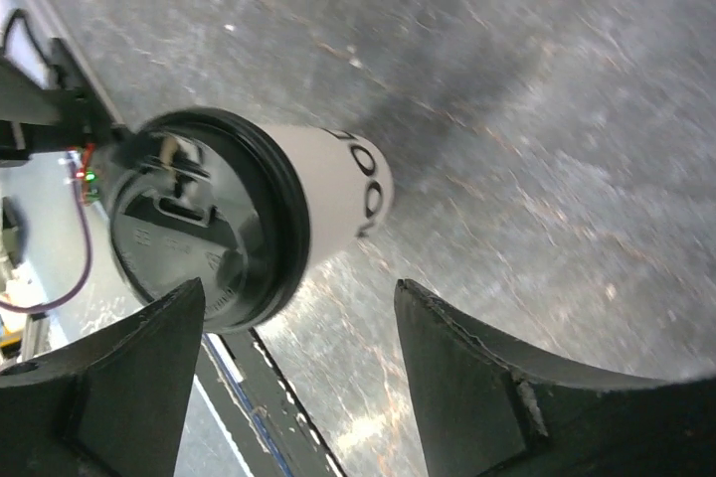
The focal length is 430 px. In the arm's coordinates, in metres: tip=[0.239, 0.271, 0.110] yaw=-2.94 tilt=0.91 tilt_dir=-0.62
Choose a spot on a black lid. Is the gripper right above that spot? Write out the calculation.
Black lid: at (204, 223)
Spot straight below the gripper: (430, 232)
Gap right in the image ~ -0.029 m
Gap up in the image ~ 0.021 m
Image right, in the arm's axes = (cos(yaw), sin(yaw)) = (cos(-2.94), sin(-2.94)) = (-0.980, -0.200)
Image up, in the arm's axes = (-sin(yaw), cos(yaw)) = (0.200, -0.980)
Move = gap right * image right + gap up * image up = -0.029 * (-0.980, -0.200) + 0.021 * (0.200, -0.980) = (0.033, -0.015) m
Target = tip + move = (0.239, 0.271) + (0.033, -0.015) = (0.272, 0.256) m
Length of the move = sqrt(0.033**2 + (-0.015)**2) = 0.036 m
Lined up (within 0.02 m)? 0.036 >= 0.02, so no
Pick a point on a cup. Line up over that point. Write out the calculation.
Cup: at (239, 199)
Spot straight below the gripper: (430, 232)
Gap right in the image ~ -0.015 m
Gap up in the image ~ 0.031 m
Image right, in the arm's axes = (cos(yaw), sin(yaw)) = (cos(-2.94), sin(-2.94)) = (-0.980, -0.200)
Image up, in the arm's axes = (-sin(yaw), cos(yaw)) = (0.200, -0.980)
Move = gap right * image right + gap up * image up = -0.015 * (-0.980, -0.200) + 0.031 * (0.200, -0.980) = (0.021, -0.027) m
Target = tip + move = (0.239, 0.271) + (0.021, -0.027) = (0.260, 0.244) m
Length of the move = sqrt(0.021**2 + (-0.027)**2) = 0.034 m
Lined up already (within 0.02 m)? 0.034 >= 0.02, so no
